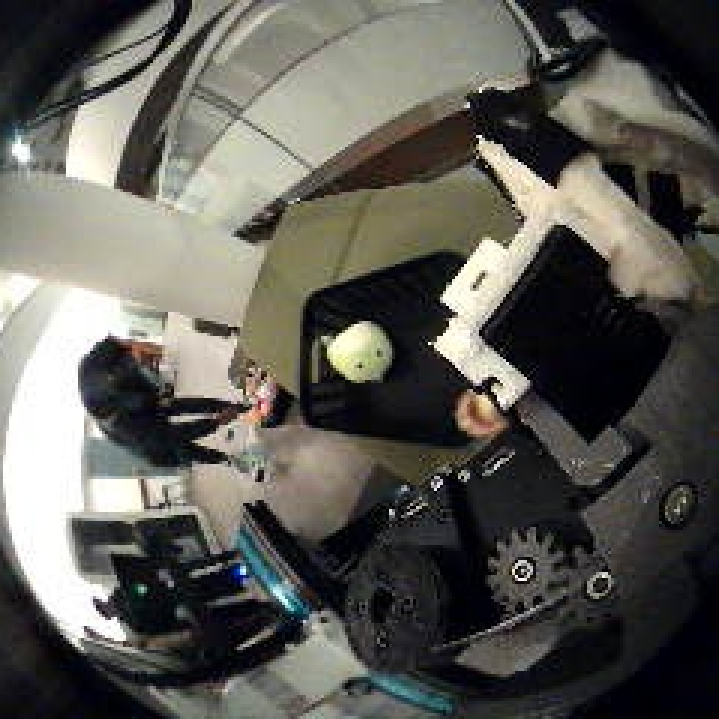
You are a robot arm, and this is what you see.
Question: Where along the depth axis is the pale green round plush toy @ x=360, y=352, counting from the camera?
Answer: Roughly 431 mm.

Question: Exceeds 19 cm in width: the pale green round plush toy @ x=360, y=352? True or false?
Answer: False

